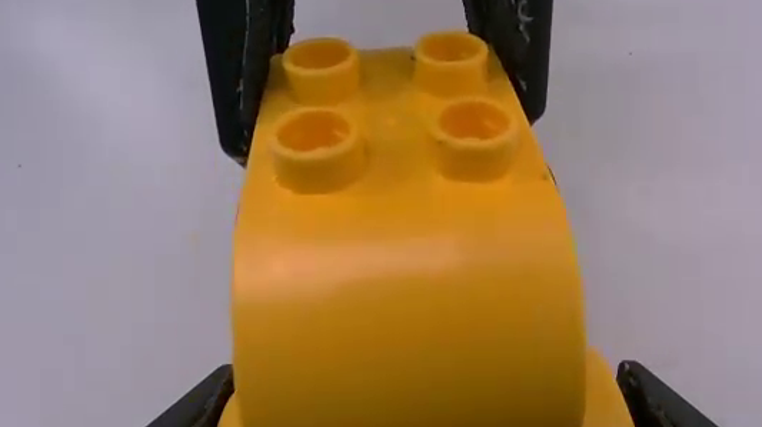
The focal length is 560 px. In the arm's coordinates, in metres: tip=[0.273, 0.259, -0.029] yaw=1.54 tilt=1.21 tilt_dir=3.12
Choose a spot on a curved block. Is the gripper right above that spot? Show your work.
Curved block: pixel (408, 316)
Spot straight below the gripper: (434, 397)
Gap right in the picture: about -0.001 m
Gap up in the picture: about -0.012 m (as if seen from straight overhead; perspective puts the point's pixel above the landing spot)
Picture right, in the arm's axes = (cos(yaw), sin(yaw)) = (cos(1.54), sin(1.54)) = (0.031, 1.000)
Picture up, in the arm's axes = (-sin(yaw), cos(yaw)) = (-1.000, 0.031)
Move = gap right * picture right + gap up * picture up = -0.001 * (0.031, 1.000) + (-0.012) * (-1.000, 0.031) = (0.012, -0.001) m
New position = tip + move = (0.273, 0.259) + (0.012, -0.001) = (0.285, 0.258) m
Distance to move = sqrt(0.012^2 + (-0.001)^2) = 0.012 m
Lined up (within 0.02 m)? 0.012 < 0.02, so yes
